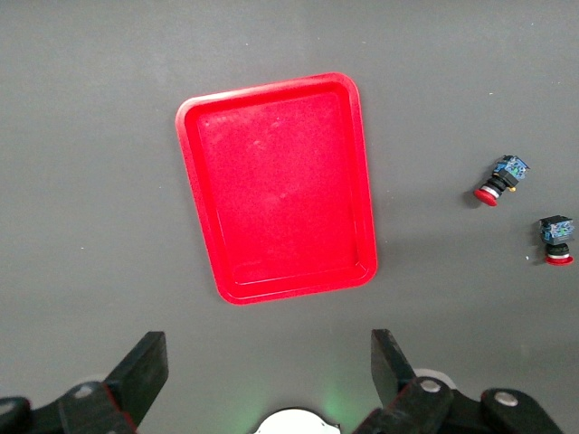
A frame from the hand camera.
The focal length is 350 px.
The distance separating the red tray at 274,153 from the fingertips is 16.3 inches.
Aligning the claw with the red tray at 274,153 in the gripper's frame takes 0.7 inches left and 5.2 inches up.
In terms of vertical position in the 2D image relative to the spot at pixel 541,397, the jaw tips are further up.
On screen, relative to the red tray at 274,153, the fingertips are lower.
